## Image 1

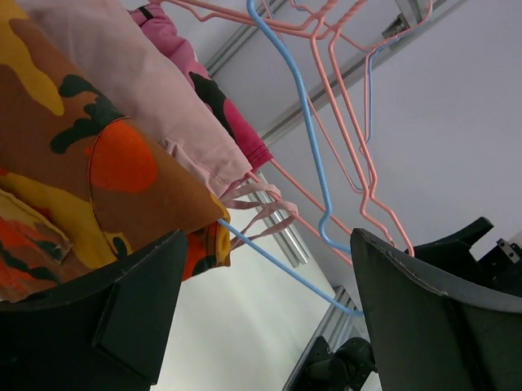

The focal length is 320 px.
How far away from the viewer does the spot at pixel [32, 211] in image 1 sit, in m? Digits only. 0.260
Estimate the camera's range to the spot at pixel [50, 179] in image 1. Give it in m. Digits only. 0.245
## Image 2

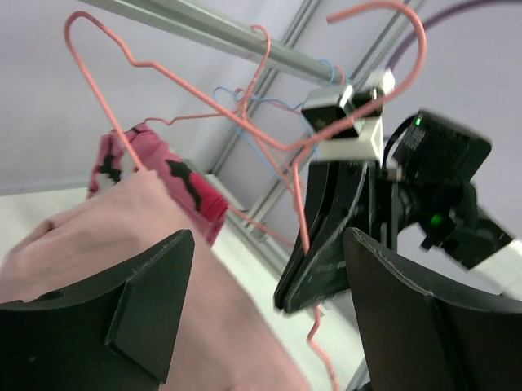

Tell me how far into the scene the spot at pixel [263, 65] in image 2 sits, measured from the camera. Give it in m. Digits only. 0.413
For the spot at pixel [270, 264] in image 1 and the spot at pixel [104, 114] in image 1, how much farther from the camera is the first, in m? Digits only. 0.504
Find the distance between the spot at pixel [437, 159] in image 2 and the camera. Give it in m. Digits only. 0.282
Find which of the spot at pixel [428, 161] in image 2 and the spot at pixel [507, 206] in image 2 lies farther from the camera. spot at pixel [507, 206] in image 2
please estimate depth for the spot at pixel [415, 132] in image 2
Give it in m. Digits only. 0.289
